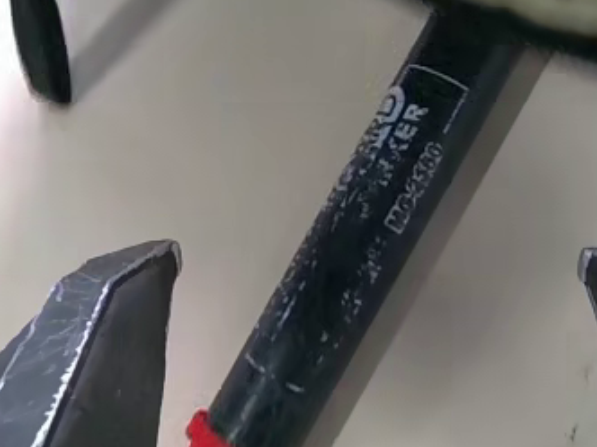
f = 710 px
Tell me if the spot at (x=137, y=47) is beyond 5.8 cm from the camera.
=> yes
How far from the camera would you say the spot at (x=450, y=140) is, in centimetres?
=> 10.8 cm
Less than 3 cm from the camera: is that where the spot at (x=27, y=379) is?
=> no
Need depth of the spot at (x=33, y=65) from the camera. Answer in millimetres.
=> 148 mm
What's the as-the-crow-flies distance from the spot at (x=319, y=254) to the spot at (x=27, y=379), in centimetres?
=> 5.4 cm
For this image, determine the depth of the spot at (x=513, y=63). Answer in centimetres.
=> 10.9 cm
